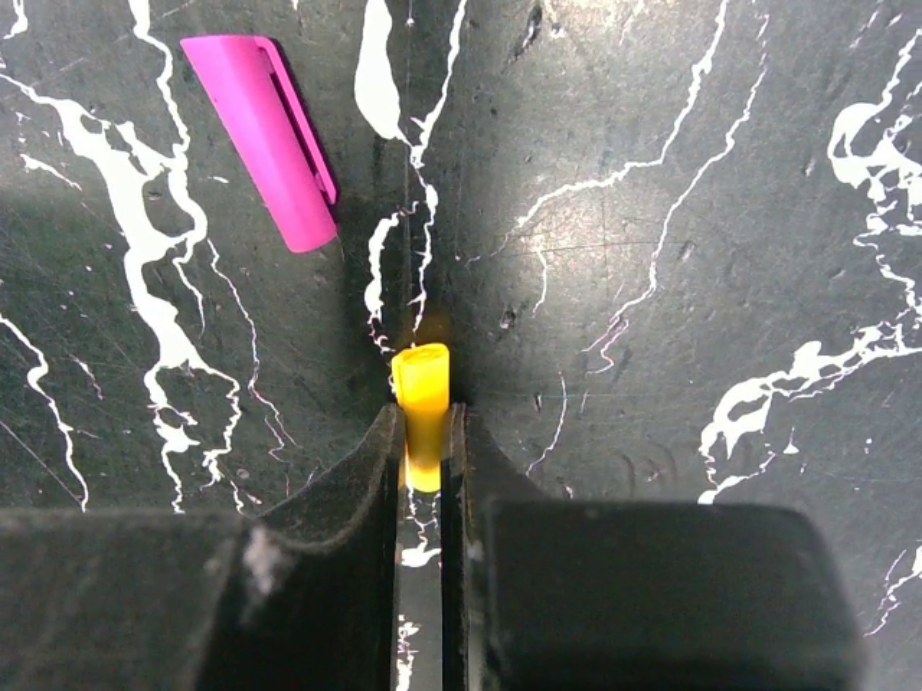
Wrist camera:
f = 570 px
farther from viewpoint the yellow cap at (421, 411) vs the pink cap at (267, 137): The yellow cap.
